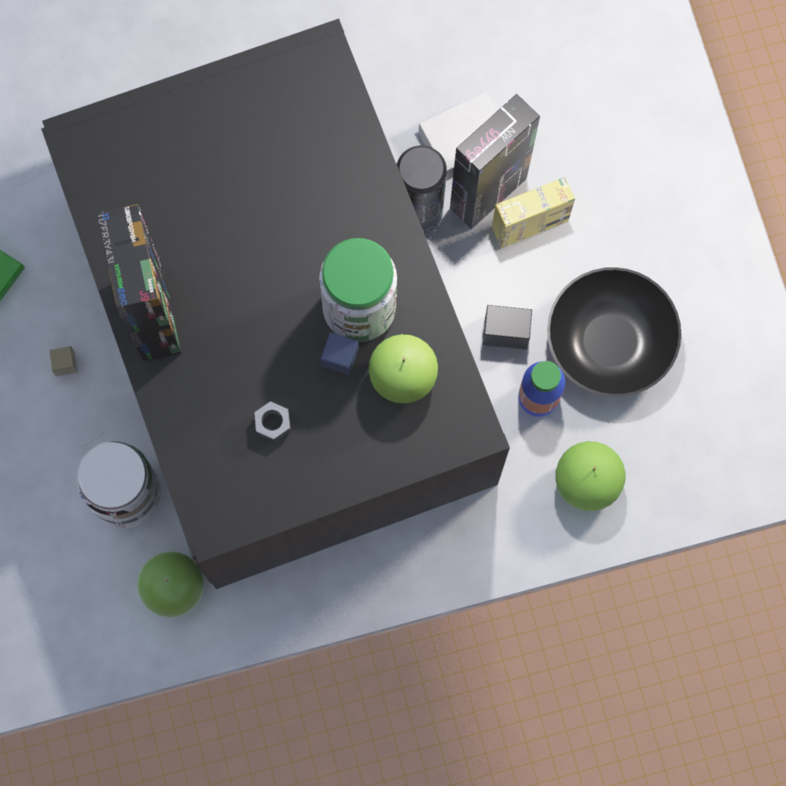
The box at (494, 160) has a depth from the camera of 6.1 ft.
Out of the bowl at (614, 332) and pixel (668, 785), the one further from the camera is pixel (668, 785).
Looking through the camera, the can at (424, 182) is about 6.3 ft away.
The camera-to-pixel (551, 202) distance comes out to 6.5 ft.
